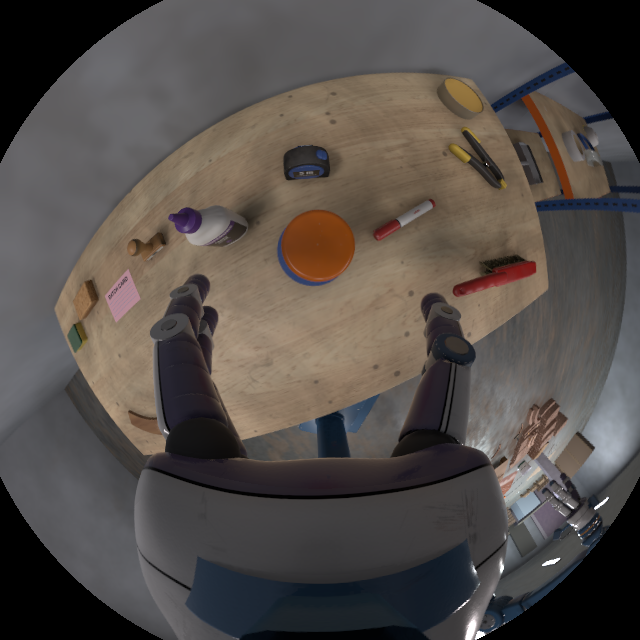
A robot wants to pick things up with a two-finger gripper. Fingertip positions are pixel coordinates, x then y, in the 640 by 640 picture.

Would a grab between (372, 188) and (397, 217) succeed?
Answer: No

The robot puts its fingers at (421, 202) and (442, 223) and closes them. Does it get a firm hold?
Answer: No

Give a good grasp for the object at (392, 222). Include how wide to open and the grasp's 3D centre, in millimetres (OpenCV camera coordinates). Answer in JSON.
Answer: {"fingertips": [[398, 209], [409, 228]], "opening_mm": 39, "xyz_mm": [145, -174, 323]}

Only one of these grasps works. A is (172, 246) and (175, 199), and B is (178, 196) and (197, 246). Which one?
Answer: B

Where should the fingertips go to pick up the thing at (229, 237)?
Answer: [[186, 245], [189, 197]]

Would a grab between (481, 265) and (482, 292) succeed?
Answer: No

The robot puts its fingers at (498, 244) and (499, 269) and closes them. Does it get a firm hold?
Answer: No

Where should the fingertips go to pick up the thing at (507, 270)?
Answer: [[494, 261], [496, 288]]

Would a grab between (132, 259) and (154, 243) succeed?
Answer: Yes

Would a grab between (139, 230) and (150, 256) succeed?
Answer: Yes

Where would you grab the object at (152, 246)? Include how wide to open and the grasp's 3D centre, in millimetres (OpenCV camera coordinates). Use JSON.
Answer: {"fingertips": [[134, 232], [148, 263]], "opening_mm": 72, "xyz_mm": [-320, -129, 274]}

